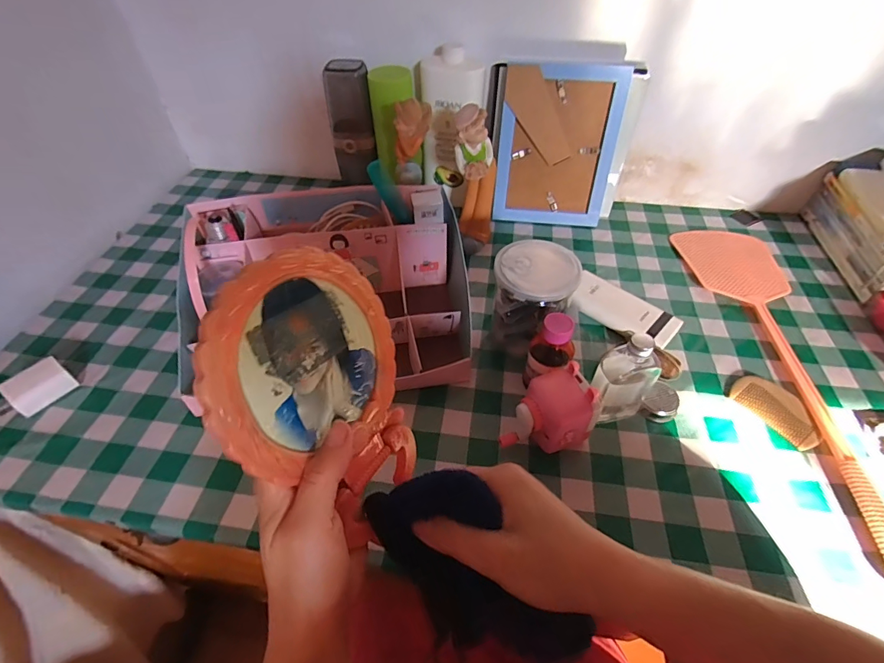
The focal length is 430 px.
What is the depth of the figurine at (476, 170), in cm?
57.4
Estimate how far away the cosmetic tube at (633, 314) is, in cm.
54.2
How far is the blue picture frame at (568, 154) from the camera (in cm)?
62.7
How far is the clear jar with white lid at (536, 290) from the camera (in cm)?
47.7
